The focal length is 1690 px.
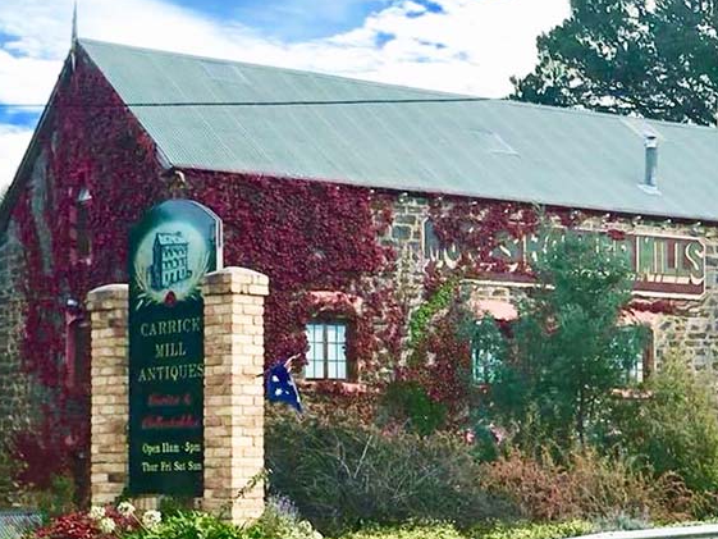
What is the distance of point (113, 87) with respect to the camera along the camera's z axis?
26702 mm

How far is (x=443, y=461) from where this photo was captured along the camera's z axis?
63.9 ft

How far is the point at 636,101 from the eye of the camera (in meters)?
48.2

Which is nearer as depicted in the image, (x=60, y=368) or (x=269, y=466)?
(x=269, y=466)

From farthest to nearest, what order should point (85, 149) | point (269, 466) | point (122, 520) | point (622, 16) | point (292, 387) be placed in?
point (622, 16)
point (85, 149)
point (292, 387)
point (269, 466)
point (122, 520)

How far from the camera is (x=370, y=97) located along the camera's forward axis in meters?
30.7

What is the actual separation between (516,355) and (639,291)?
497 cm

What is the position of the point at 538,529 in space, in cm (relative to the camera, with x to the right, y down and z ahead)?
(197, 286, 1860)

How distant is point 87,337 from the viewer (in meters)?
27.7

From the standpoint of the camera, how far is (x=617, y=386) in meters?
24.2

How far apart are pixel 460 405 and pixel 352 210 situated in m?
3.58

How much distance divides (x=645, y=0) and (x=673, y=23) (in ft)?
4.36

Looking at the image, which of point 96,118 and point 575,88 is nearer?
point 96,118

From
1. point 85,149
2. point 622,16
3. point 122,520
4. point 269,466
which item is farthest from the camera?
point 622,16

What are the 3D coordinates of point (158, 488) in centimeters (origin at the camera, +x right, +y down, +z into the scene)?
(-205, 223, 1731)

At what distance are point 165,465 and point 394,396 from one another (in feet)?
31.1

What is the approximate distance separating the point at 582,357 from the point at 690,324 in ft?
21.4

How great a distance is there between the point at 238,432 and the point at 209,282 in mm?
1498

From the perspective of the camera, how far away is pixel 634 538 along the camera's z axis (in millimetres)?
15055

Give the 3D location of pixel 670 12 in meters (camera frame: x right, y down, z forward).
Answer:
(8.77, -7.25, 47.56)

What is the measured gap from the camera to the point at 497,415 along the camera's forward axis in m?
24.7

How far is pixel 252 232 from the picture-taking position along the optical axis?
2525 cm
